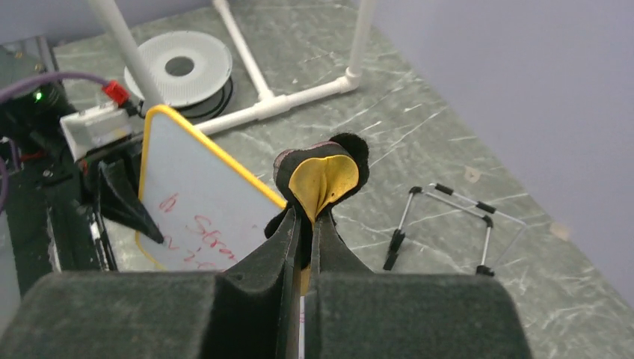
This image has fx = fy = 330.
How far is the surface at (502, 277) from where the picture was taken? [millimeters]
It's 546 millimeters away.
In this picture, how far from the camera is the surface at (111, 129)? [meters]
The depth is 0.305 meters.
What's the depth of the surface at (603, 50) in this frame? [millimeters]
I'd estimate 435 millimeters.
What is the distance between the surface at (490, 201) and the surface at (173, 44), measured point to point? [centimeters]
About 69.5 centimeters, straight-line.
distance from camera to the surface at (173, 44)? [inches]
Roughly 25.6 inches.
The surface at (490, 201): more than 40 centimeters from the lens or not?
yes
